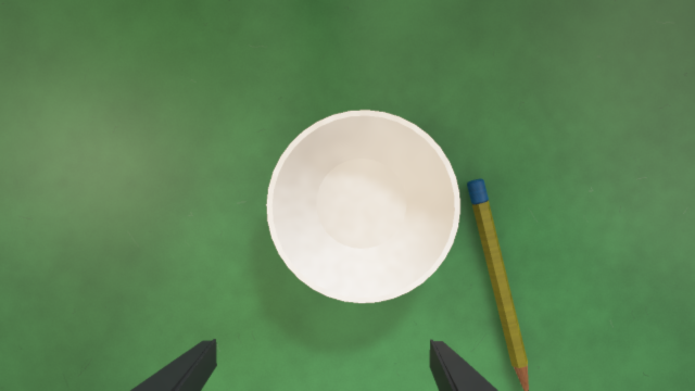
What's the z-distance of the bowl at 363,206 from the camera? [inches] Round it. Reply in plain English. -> Depth: 11 inches.
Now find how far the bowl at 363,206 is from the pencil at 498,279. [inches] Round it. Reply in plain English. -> Somewhere around 4 inches.
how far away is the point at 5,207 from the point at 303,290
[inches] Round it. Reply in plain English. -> Looks like 8 inches.
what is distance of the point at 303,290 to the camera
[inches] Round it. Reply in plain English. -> Around 11 inches.
